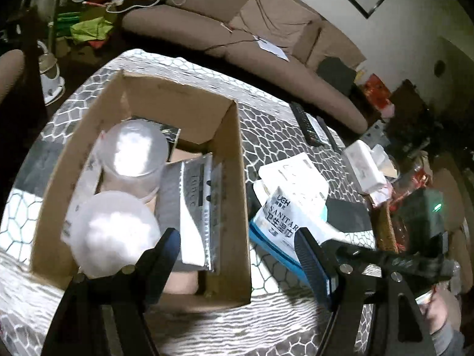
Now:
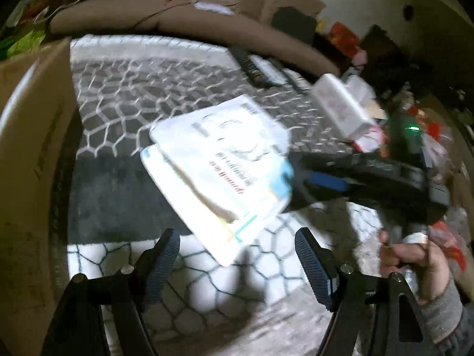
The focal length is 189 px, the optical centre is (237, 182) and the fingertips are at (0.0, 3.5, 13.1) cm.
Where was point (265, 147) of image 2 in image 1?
[316, 192]
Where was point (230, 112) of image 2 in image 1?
[297, 165]
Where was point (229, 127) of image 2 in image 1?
[298, 176]
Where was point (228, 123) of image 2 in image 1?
[297, 173]
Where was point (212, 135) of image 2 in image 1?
[288, 180]
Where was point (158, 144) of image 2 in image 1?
[262, 179]
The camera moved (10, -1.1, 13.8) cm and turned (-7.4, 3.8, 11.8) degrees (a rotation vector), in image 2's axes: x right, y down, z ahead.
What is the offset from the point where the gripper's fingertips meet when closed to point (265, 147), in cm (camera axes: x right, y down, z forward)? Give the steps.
Same point in image 1: (316, 192)
Lens distortion: too large to triangulate
Depth by eye ≈ 24.3 cm
Right of the camera = (x − centre x) × depth ÷ focal length = (265 − 237) × 24.3 ÷ 189 = 3.6 cm
Down from the camera = (y − centre y) × depth ÷ focal length = (147 − 182) × 24.3 ÷ 189 = -4.5 cm
Offset = (right, down, depth) − fingertips = (3.6, -4.5, 24.3) − (0.0, 3.5, 13.1) = (3.6, -8.0, 11.2) cm
Between the fingers? no
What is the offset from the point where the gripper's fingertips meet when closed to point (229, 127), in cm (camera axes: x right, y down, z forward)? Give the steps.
Same point in image 1: (298, 176)
Lens distortion: too large to triangulate
Depth by eye ≈ 24.1 cm
Right of the camera = (x − centre x) × depth ÷ focal length = (229 − 237) × 24.1 ÷ 189 = -1.0 cm
Down from the camera = (y − centre y) × depth ÷ focal length = (127 − 182) × 24.1 ÷ 189 = -7.0 cm
Offset = (right, down, depth) − fingertips = (-1.0, -7.0, 24.1) − (0.0, 3.5, 13.1) = (-1.0, -10.5, 11.0) cm
Between the fingers? no
